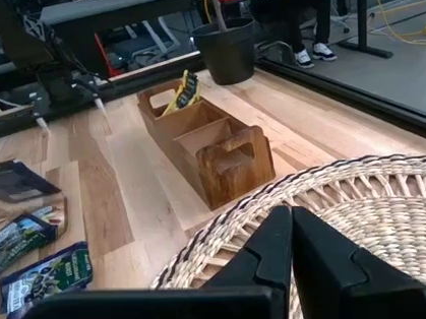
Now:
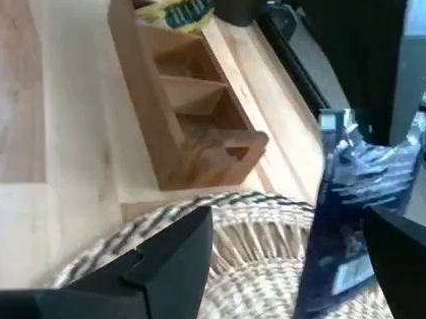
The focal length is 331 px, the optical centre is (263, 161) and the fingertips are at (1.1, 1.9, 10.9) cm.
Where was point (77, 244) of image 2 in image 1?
[162, 264]
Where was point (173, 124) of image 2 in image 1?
[194, 162]
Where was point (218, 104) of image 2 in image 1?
[231, 133]
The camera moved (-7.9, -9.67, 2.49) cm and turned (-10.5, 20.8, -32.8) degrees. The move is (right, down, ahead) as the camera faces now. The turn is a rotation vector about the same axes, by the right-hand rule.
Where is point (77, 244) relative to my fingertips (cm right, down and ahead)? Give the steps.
Match in image 1: (162, 264)
Lens distortion: small
Without the rotation = (162, 264) rotated by (10.5, -20.8, 32.8) degrees = (-16, 96)
Shift in y = 96 - 244 = -148 px
Pixels from centre = 96 - 161 = -65 px
Depth = (focal length * move down - pixels from centre * move ahead) / shift = (331 * (-9.67) - (-65) * 2.49) / (-148) = (-3200.77 - (-161.85)) / (-148) = -3038.92 / (-148) = 20.5 cm
Right of the camera: about -11.7 cm
Down from the camera: about 5.2 cm
From the fingertips = (right, down, depth) - fingertips = (-11.7, 5.2, 20.5) - (1.1, 1.9, 10.9) = (-12.8, 3.3, 9.6) cm
Is that point where the fingertips would close? no
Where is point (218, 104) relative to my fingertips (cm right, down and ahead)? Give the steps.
Match in image 1: (231, 133)
Lens distortion: small
Without the rotation = (231, 133) rotated by (10.5, -20.8, 32.8) degrees = (145, 15)
Shift in y = 15 - 104 = -89 px
Pixels from centre = 15 - 161 = -146 px
Depth = (focal length * move down - pixels from centre * move ahead) / shift = (331 * (-9.67) - (-146) * 2.49) / (-89) = (-3200.77 - (-363.54)) / (-89) = -2837.23 / (-89) = 31.9 cm
Right of the camera = (x - centre x) * depth / focal length = (218 - 263) * 31.9 / 331 = -4.3 cm
Down from the camera = (y - centre y) * depth / focal length = (104 - 161) * 31.9 / 331 = -5.5 cm
From the fingertips = (right, down, depth) - fingertips = (-4.3, -5.5, 31.9) - (1.1, 1.9, 10.9) = (-5.4, -7.4, 21.0) cm
Is that point where the fingertips would close? no
